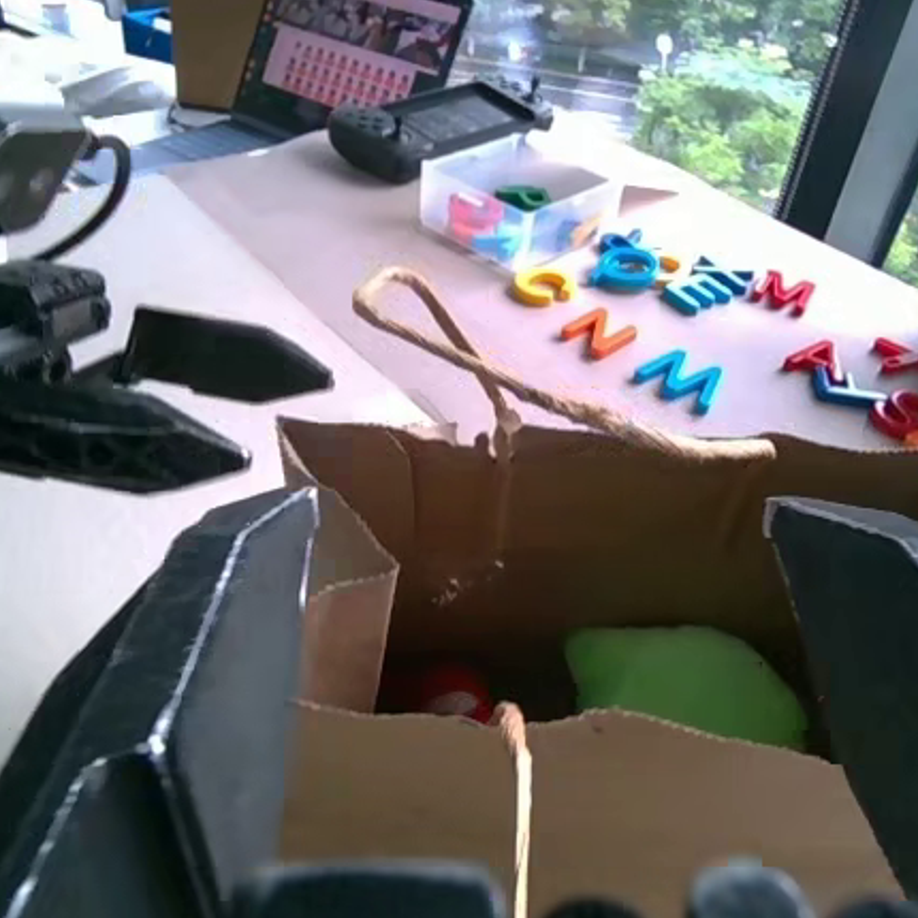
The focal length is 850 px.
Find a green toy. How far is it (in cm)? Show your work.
Position in the image: (682, 682)
Edges: (565, 653), (797, 697)
Apparent size = √((797 − 565)² + (697 − 653)²) = 236 px
Actual size ≈ 8.2 cm
Depth = focal length × actual size ÷ apparent size = 850 × 8.2 ÷ 236 = 29.5 cm
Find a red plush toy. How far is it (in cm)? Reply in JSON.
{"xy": [442, 694], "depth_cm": 30.1}
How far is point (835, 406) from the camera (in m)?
0.531
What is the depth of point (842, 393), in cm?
53.1
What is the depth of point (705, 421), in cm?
50.4
